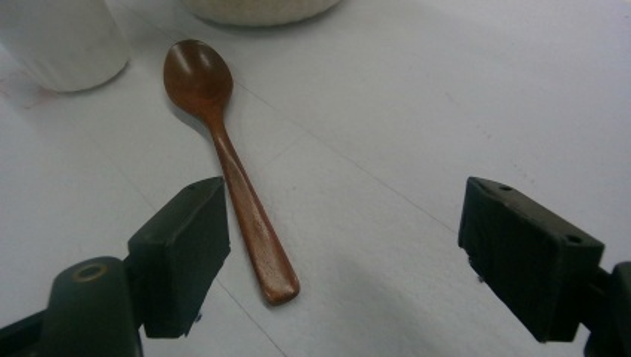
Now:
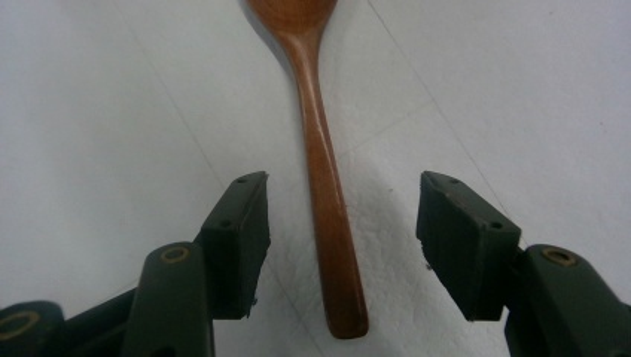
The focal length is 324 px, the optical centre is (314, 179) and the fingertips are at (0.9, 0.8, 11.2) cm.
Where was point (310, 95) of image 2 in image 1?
[222, 143]
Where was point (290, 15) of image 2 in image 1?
[202, 102]
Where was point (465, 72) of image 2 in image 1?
[324, 114]
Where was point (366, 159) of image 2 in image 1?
[271, 174]
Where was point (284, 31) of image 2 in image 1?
[199, 109]
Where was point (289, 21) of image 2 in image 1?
[201, 105]
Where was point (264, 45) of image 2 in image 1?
[187, 126]
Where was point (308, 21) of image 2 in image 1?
[213, 103]
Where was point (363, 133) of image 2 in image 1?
[265, 159]
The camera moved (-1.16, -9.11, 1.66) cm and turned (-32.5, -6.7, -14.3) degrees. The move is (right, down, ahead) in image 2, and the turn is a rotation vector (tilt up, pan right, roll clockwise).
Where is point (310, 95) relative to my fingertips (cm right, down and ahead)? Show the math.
Same point in image 1: (222, 143)
Lens distortion: small
Without the rotation = (222, 143) rotated by (32.5, 6.7, 14.3) degrees = (284, -101)
Disparity in y = -101 - 95 = -196 px
Pixels from centre = -101 - 179 = -280 px
Depth = (focal length * move down - pixels from centre * move ahead) / disparity = (324 * (-9.11) - (-280) * 1.66) / (-196) = (-2951.64 - (-464.8)) / (-196) = -2486.84 / (-196) = 12.7 cm
Right of the camera = (x - centre x) * depth / focal length = (310 - 314) * 12.7 / 324 = -0.2 cm
Down from the camera = (y - centre y) * depth / focal length = (95 - 179) * 12.7 / 324 = -3.3 cm
From the fingertips = (right, down, depth) - fingertips = (-0.2, -3.3, 12.7) - (0.9, 0.8, 11.2) = (-1.1, -4.1, 1.5) cm
Between the fingers? no
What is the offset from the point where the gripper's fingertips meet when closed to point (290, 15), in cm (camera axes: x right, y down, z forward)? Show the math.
Same point in image 1: (202, 102)
Lens distortion: small
Without the rotation = (202, 102) rotated by (32.5, 6.7, 14.3) degrees = (266, -180)
Disparity in y = -180 - 15 = -195 px
Pixels from centre = -180 - 179 = -359 px
Depth = (focal length * move down - pixels from centre * move ahead) / disparity = (324 * (-9.11) - (-359) * 1.66) / (-195) = (-2951.64 - (-595.94)) / (-195) = -2355.7 / (-195) = 12.1 cm
Right of the camera = (x - centre x) * depth / focal length = (290 - 314) * 12.1 / 324 = -0.9 cm
Down from the camera = (y - centre y) * depth / focal length = (15 - 179) * 12.1 / 324 = -6.1 cm
From the fingertips = (right, down, depth) - fingertips = (-0.9, -6.1, 12.1) - (0.9, 0.8, 11.2) = (-1.8, -6.9, 0.9) cm
Between the fingers? no
